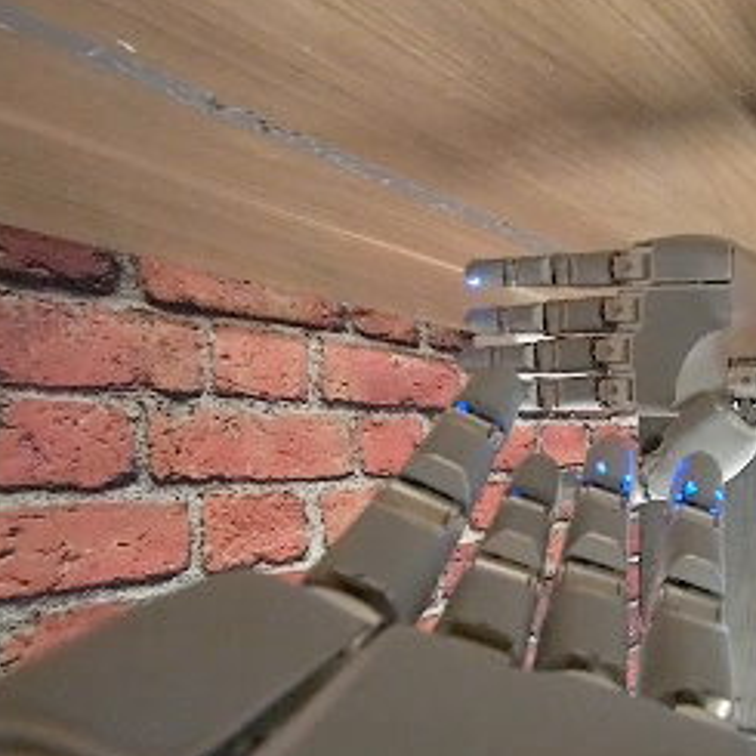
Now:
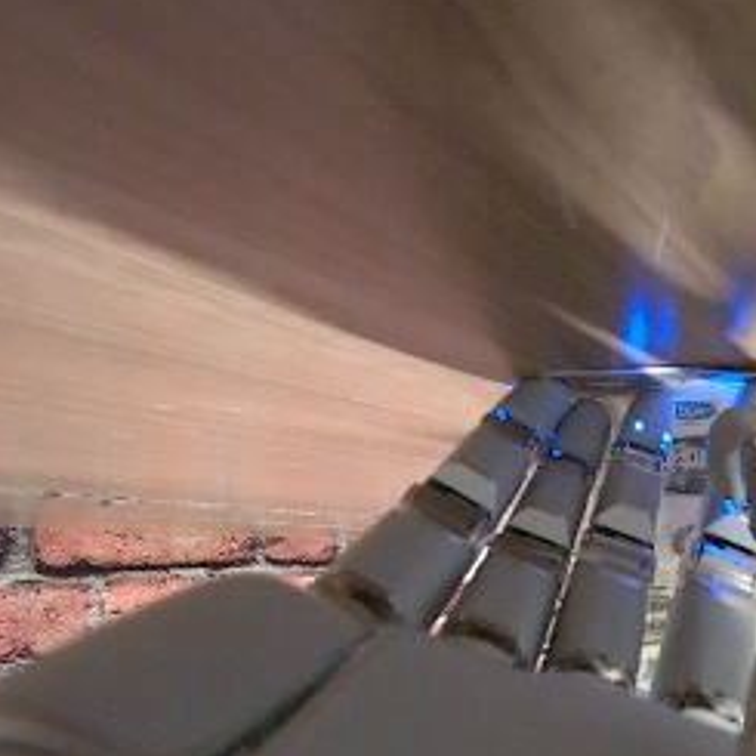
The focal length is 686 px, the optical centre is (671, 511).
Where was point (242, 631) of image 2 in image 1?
on the gripper
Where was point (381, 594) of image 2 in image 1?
on the gripper
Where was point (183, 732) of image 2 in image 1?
on the gripper
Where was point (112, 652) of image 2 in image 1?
on the gripper
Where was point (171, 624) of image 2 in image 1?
on the gripper
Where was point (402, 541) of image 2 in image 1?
on the gripper
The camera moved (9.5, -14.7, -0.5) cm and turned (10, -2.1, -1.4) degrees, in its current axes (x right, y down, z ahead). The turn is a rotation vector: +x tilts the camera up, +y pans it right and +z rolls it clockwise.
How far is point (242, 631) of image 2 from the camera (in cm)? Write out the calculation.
Match in image 1: it moves with the camera, so can't triangulate
Depth ~ 6.6 cm
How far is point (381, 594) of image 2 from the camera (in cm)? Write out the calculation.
Match in image 1: it moves with the camera, so can't triangulate
Depth ~ 9.1 cm
